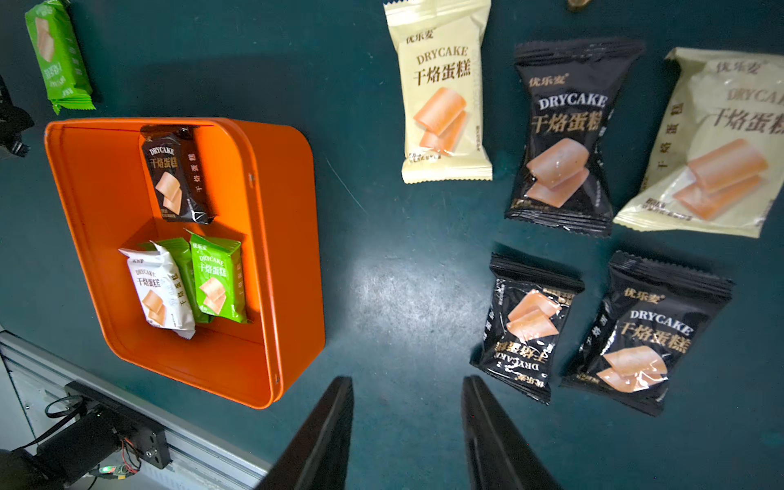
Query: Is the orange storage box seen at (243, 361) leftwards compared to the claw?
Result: yes
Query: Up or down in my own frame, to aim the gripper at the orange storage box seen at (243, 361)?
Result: down
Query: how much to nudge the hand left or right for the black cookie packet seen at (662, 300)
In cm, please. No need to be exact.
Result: 13 centimetres right
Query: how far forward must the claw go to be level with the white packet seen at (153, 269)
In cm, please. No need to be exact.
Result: 14 centimetres
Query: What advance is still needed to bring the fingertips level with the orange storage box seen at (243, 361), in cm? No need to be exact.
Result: 11 centimetres
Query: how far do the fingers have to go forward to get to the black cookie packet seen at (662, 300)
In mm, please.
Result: 54 millimetres
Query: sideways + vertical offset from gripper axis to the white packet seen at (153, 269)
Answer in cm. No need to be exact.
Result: 22 centimetres left / 4 centimetres down
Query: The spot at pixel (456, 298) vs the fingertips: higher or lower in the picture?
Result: higher
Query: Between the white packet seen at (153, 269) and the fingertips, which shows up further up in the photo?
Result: the white packet seen at (153, 269)
